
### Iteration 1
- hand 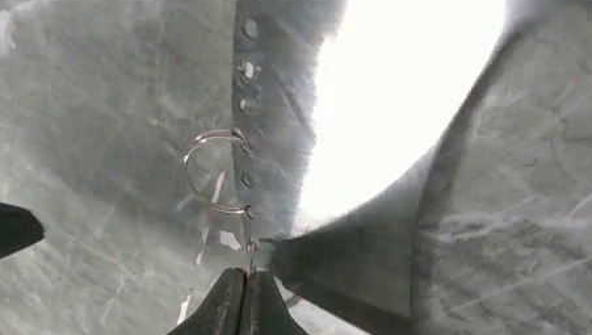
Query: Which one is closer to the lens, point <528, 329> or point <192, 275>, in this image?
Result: Point <528, 329> is closest.

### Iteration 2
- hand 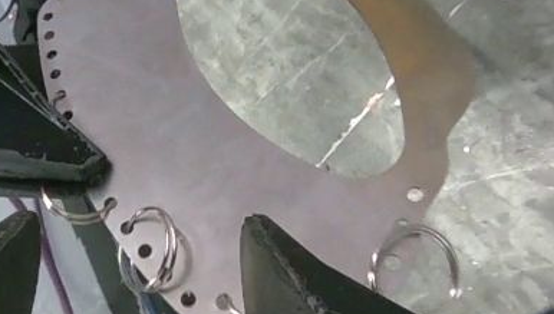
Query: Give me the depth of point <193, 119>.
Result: It's roughly 7.5in from the lens.
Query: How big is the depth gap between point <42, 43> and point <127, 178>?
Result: 1.2in behind.
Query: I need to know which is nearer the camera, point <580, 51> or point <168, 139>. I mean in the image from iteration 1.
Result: Point <580, 51> is nearer.

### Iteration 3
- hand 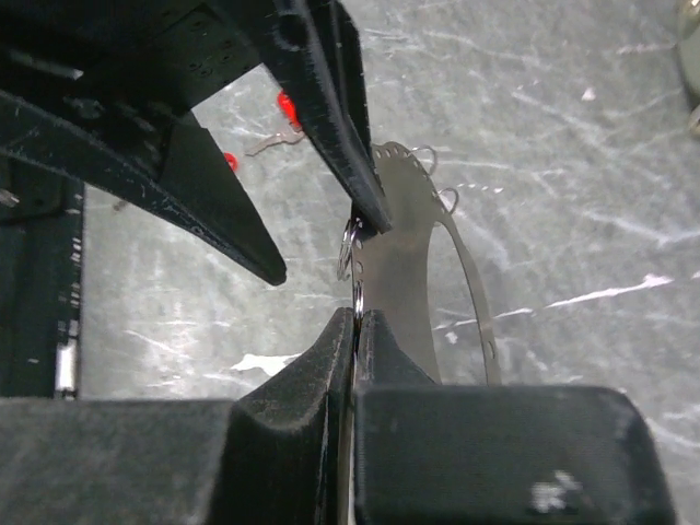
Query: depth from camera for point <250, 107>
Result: Roughly 16.2in from the viewpoint.
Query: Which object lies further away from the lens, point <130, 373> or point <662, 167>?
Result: The more distant is point <662, 167>.
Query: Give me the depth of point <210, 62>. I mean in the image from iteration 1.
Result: That's 5.9in.
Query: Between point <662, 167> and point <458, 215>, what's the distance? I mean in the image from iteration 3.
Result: They're about 7.2in apart.
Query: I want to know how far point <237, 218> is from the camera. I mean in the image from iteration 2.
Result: About 6.9in from the camera.
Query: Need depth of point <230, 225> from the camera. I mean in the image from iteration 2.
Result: Around 6.8in.
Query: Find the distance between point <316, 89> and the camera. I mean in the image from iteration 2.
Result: 12.3in from the camera.
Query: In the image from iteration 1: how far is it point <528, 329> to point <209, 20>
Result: I'd say 4.1in.
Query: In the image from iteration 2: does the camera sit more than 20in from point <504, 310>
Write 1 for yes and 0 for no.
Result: 0
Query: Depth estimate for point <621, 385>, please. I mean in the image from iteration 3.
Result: Approximately 12.5in.
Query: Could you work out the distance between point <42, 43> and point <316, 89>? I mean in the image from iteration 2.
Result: Straight line: 5.6in.
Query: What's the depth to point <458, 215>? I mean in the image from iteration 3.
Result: Close to 14.5in.
